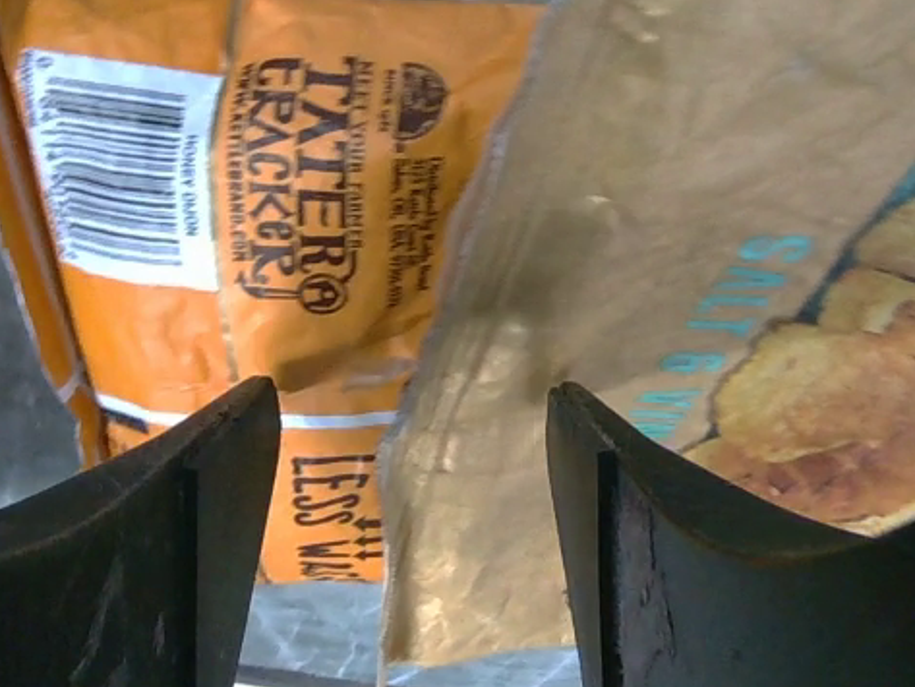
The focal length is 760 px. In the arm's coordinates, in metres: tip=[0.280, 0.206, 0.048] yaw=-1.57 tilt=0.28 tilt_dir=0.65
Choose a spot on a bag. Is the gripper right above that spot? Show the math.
Bag: pixel (722, 240)
Going straight down, the gripper lands at: (427, 385)
Gap right in the image ≈ 0.051 m
Gap up in the image ≈ 0.033 m
Image right, in the arm's axes = (cos(yaw), sin(yaw)) = (cos(-1.57), sin(-1.57)) = (0.001, -1.000)
Image up, in the arm's axes = (-sin(yaw), cos(yaw)) = (1.000, 0.001)
Move = gap right × image right + gap up × image up = 0.051 × (0.001, -1.000) + 0.033 × (1.000, 0.001) = (0.033, -0.051) m
Goal = tip + move = (0.280, 0.206) + (0.033, -0.051) = (0.313, 0.155) m
Distance to move = √(0.033² + (-0.051)²) = 0.061 m
Lined up (within 0.02 m)? 0.061 ≥ 0.02, so no
